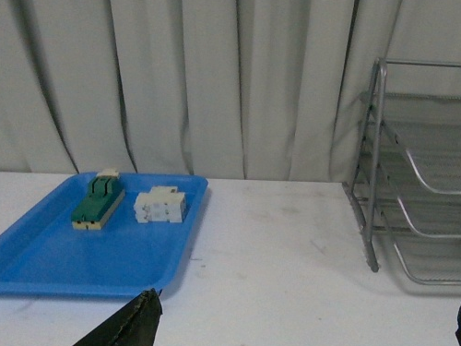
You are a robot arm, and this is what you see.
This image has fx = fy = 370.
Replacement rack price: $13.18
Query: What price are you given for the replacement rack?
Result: The replacement rack is priced at $13.18.
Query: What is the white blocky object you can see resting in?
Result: In the blue tray.
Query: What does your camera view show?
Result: A pale tabletop holds a blue tray with small blocky objects and a grey metal rack, in front of a light grey curtain.
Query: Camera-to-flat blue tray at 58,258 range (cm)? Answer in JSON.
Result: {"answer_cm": 53}
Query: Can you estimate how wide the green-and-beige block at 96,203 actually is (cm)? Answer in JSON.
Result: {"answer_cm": 6}
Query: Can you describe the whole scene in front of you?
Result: A light-coloured table stands in front of a pleated grey curtain. A shallow blue tray on the left holds a few small blocky objects, and a tiered metal rack stands on the right. Dark tips, probably from my gripper, show at the bottom edge of the view.
